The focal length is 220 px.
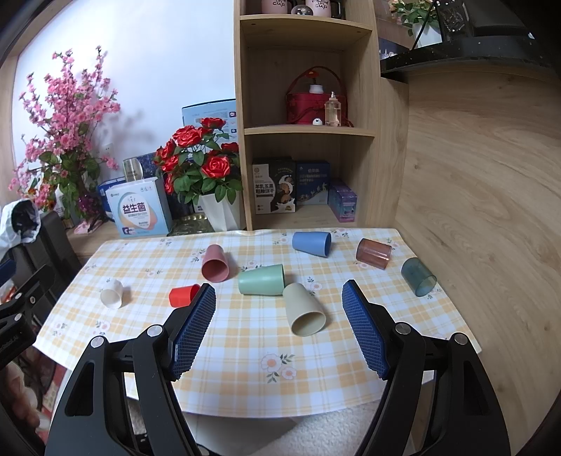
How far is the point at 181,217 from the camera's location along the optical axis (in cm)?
94.9

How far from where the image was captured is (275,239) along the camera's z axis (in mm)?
714

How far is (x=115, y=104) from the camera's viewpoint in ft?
2.009

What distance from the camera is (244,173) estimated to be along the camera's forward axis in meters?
0.642

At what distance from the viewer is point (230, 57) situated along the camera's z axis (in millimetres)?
718

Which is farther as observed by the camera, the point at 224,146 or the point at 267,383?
the point at 224,146

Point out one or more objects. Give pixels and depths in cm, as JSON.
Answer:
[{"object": "bench", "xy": [245, 372], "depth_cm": 33.3}, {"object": "dark teal translucent cup", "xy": [419, 276], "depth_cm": 45.0}, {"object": "mint green cup", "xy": [261, 280], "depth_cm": 47.8}, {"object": "brown translucent cup", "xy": [374, 253], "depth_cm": 56.0}, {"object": "beige cup", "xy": [304, 310], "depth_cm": 37.8}]

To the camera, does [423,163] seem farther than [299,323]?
Yes

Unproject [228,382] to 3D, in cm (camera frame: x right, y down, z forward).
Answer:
(-8.6, 26.6, 31.4)

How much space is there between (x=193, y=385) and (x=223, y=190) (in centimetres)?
50.7

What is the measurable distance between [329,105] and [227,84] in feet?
1.625

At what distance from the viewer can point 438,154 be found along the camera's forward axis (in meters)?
0.455

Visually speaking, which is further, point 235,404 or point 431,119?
point 431,119

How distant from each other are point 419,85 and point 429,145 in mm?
203

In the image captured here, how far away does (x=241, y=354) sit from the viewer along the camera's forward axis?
0.367 metres

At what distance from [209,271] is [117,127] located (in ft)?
3.233

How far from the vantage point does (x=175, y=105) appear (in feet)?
2.684

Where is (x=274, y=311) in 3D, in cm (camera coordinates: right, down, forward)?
(-0.6, 17.4, 46.4)
